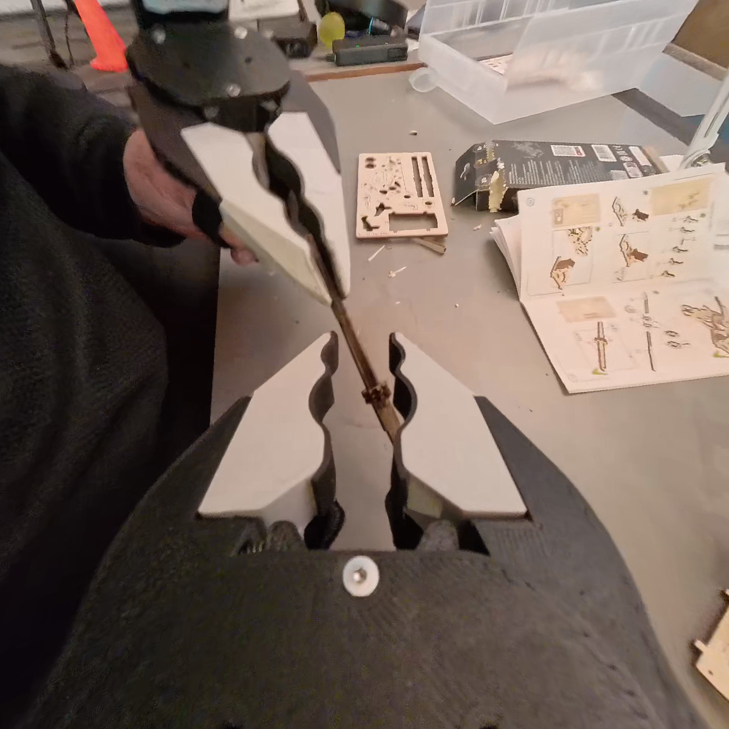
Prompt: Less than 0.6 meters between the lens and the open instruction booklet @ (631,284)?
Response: Yes

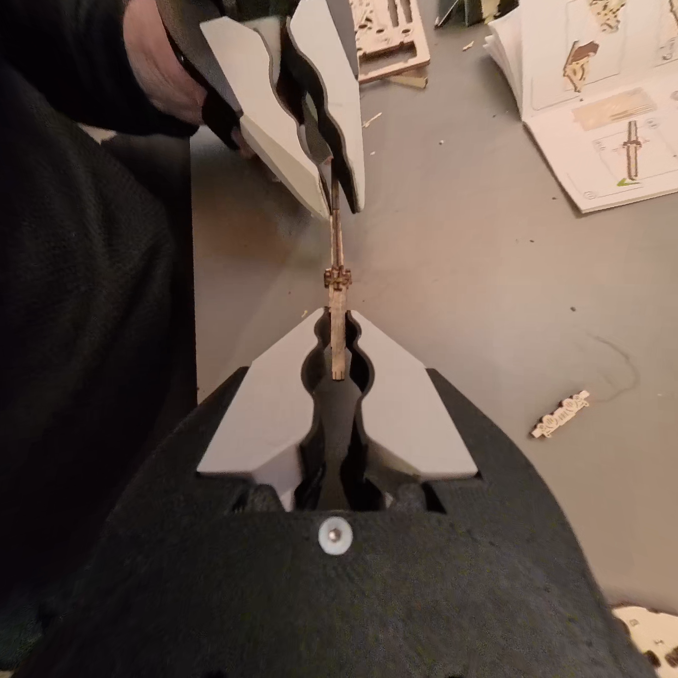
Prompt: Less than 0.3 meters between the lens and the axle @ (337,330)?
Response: Yes

